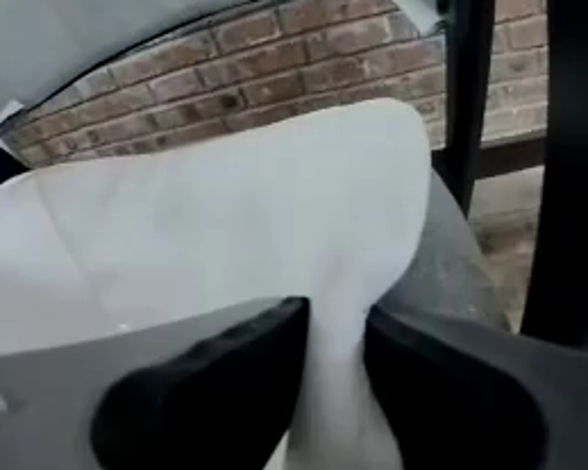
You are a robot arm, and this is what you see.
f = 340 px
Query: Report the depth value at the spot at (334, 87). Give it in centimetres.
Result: 56.2 cm
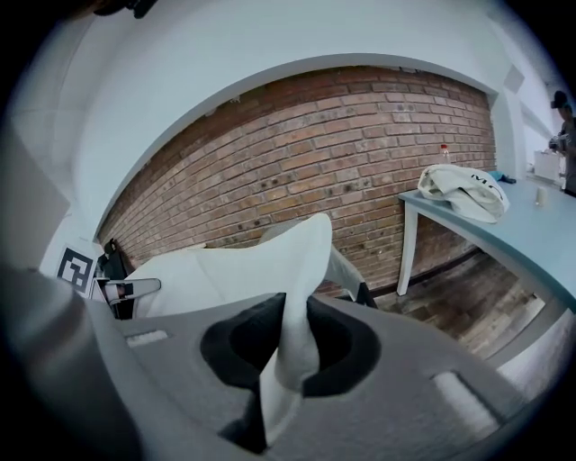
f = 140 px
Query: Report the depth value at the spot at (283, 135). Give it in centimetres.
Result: 56.3 cm
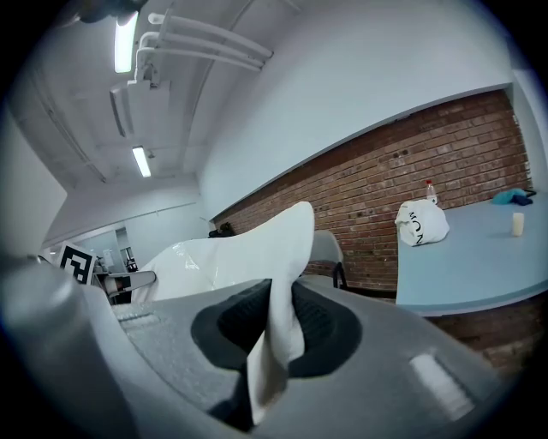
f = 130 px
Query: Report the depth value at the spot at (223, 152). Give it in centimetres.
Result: 206.8 cm
